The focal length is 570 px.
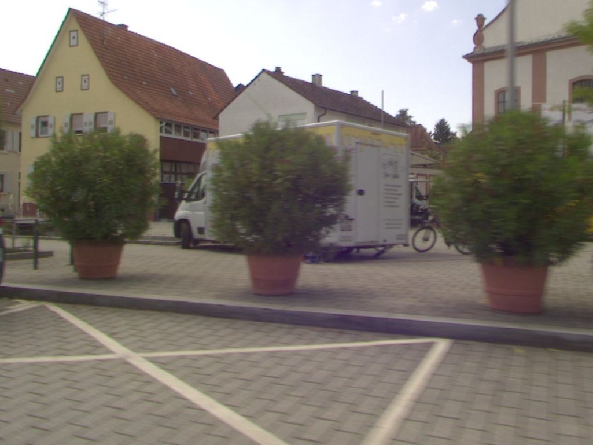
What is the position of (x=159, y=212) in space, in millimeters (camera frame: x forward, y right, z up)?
(9253, -2155, 162)

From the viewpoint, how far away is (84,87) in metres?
36.0

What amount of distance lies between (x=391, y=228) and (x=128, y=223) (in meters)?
6.19

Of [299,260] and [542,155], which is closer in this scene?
[542,155]

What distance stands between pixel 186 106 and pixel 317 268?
1228 inches

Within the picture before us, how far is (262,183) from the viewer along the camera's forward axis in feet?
22.2

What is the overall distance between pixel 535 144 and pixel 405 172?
7.62 meters

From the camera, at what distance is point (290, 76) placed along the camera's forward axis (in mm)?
33062

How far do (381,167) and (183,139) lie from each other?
26.2 m

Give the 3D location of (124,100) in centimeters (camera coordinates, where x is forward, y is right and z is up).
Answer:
(3467, -1027, 704)

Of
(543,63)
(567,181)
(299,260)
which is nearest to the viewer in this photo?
(567,181)

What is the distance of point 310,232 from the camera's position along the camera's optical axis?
23.8 feet

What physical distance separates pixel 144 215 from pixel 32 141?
1305 inches

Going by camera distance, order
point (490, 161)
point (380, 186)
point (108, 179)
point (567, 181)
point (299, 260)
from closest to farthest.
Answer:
point (567, 181)
point (490, 161)
point (299, 260)
point (108, 179)
point (380, 186)

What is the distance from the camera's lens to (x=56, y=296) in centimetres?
749

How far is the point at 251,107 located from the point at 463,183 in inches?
1084

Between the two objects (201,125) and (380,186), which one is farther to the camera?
(201,125)

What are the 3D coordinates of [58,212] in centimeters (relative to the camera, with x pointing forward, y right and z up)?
(884, -355, 16)

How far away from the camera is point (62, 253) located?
13127 millimetres

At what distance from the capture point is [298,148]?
22.3 feet

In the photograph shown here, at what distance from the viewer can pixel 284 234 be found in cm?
667

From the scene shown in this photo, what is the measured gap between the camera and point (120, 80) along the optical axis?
35347 mm

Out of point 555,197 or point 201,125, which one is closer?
point 555,197
